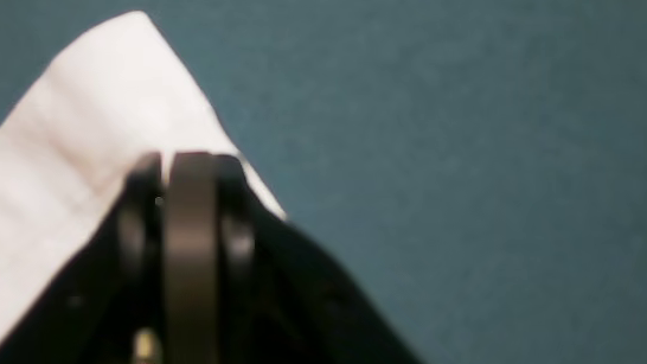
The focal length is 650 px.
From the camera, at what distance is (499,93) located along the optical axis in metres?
0.137

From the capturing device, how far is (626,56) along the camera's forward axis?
134 millimetres

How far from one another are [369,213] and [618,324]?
0.049m

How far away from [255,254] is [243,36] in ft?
0.235

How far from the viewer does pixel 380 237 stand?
0.139 meters

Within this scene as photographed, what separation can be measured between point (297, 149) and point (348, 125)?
0.012 meters

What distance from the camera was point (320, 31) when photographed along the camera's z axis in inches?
5.71

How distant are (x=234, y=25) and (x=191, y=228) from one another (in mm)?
71

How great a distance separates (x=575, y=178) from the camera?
0.133 meters

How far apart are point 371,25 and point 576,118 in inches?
1.72

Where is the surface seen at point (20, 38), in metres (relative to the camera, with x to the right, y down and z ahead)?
(-0.078, -0.037, 0.160)

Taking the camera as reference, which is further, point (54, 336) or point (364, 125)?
point (364, 125)

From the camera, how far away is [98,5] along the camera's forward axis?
0.513 feet

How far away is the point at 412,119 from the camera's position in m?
0.140

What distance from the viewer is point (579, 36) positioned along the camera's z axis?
135 millimetres

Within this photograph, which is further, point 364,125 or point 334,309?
point 364,125

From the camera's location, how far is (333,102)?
0.469 ft

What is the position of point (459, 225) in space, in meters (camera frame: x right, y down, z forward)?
(0.026, 0.009, 0.136)

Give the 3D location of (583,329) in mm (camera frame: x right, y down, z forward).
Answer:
(47, 28, 131)

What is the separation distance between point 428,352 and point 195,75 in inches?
3.12
